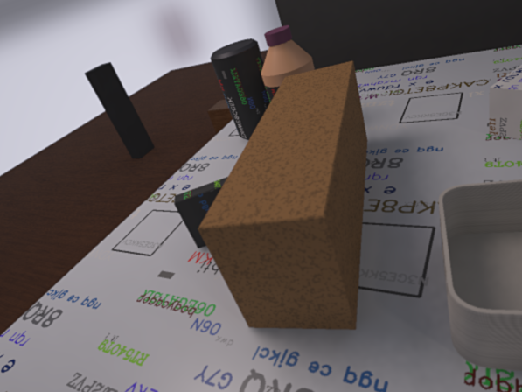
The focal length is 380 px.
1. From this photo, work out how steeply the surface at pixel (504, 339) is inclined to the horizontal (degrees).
90°
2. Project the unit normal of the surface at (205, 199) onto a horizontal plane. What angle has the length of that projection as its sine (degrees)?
90°
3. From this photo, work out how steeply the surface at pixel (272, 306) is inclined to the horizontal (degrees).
90°
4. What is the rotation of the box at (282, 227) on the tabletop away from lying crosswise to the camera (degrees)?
75°
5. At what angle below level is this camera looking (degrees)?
31°
